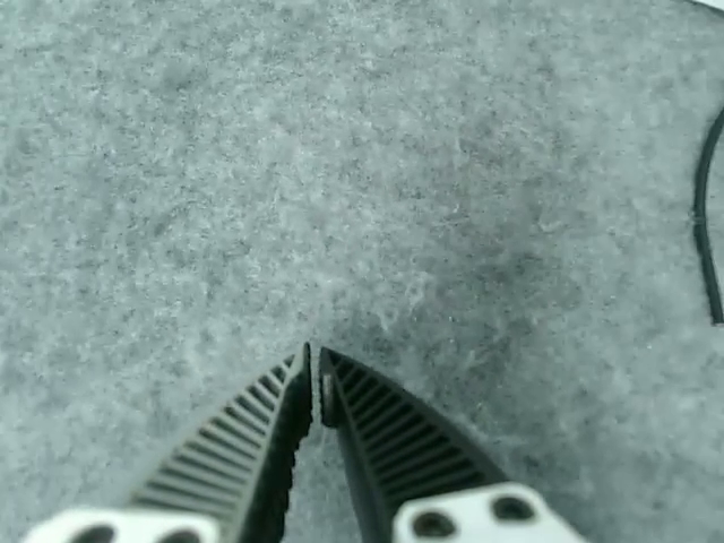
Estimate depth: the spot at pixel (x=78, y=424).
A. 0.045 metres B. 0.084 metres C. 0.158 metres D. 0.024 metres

C

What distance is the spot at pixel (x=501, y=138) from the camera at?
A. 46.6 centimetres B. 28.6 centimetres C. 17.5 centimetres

C

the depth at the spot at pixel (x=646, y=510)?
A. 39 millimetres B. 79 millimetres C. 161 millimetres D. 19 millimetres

C

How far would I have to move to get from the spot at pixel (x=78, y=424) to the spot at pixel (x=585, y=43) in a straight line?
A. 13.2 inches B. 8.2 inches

B

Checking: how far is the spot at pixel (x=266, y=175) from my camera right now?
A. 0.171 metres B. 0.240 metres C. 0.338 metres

A

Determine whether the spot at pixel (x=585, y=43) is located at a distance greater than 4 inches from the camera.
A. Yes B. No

A

